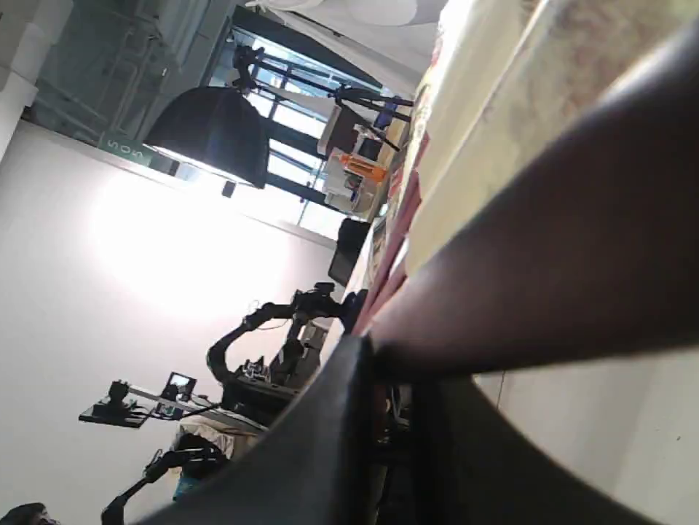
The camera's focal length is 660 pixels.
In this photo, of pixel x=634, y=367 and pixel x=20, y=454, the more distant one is pixel x=20, y=454.
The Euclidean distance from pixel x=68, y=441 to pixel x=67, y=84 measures 2.49 m.
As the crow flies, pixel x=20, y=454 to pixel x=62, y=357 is 0.58 m.
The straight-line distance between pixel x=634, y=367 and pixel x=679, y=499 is 0.14 m.
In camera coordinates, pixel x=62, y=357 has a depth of 4.24 m.
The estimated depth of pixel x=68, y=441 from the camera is 4.15 m.
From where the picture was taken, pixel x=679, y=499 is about 0.49 m away.
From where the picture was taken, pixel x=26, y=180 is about 4.47 m away.
